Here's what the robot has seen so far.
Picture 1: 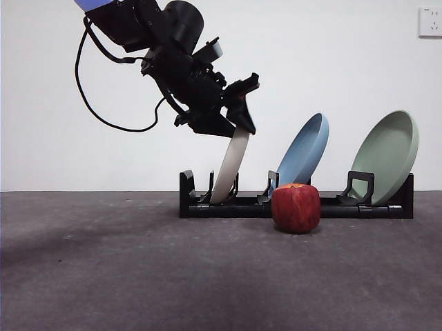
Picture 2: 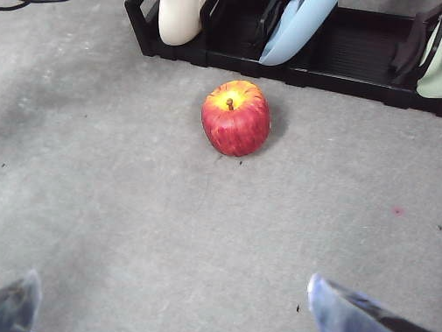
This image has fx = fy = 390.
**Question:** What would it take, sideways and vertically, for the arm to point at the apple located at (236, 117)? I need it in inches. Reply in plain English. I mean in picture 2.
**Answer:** Shift it 2.3 in right and 0.6 in up.

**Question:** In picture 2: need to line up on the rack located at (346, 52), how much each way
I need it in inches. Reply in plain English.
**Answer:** Adjust 7.7 in right and 3.0 in up.

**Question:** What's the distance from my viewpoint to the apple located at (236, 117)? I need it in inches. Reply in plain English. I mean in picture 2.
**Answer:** Roughly 15.0 in from the viewpoint.

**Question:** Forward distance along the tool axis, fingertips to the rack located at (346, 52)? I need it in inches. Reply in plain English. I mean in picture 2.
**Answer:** Roughly 14.9 in ahead of the tips.

